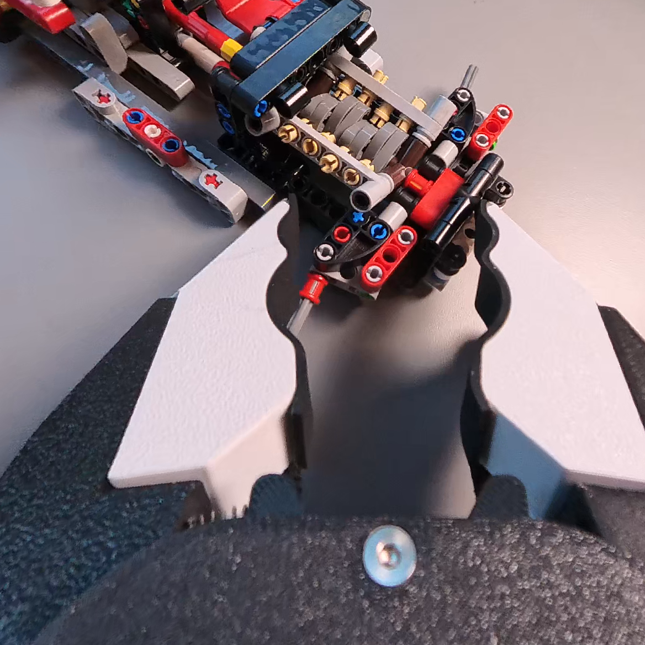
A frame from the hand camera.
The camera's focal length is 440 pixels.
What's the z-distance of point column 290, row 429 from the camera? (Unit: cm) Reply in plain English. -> It's roughly 7.7 cm from the lens.
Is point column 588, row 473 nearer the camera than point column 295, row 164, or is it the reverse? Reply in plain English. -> Point column 588, row 473.
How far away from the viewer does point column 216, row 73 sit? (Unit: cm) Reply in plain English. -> About 12.0 cm from the camera.
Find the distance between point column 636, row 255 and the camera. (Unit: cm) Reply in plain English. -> Approximately 16.3 cm.
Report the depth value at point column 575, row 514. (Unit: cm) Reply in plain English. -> The camera is 6.3 cm from point column 575, row 514.
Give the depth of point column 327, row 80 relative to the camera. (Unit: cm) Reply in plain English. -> Estimated at 13.1 cm.
